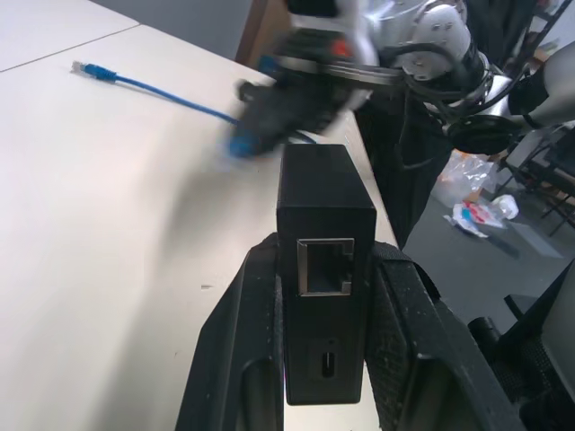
The real-world length of the small black box comes to approximately 7 centimetres.
The real-world width of the small black box is close to 2 centimetres.
The depth of the small black box is 7 centimetres.
